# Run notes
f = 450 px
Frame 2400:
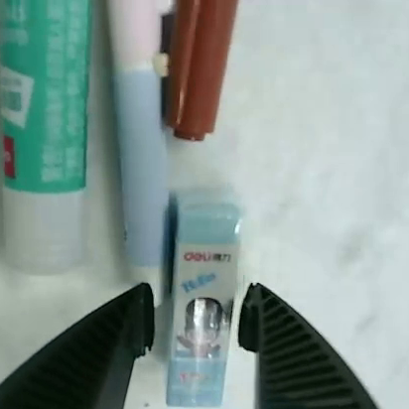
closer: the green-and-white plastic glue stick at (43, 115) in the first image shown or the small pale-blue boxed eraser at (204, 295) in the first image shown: the green-and-white plastic glue stick
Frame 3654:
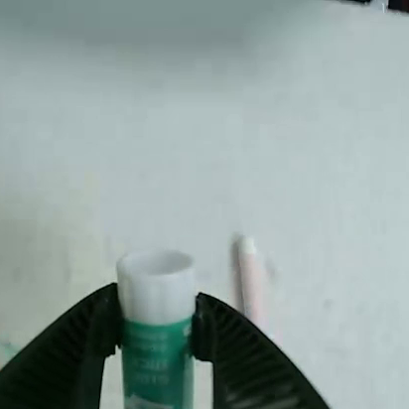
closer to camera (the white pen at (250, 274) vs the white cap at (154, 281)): the white cap
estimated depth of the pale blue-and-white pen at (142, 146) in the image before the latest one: 13.1 centimeters
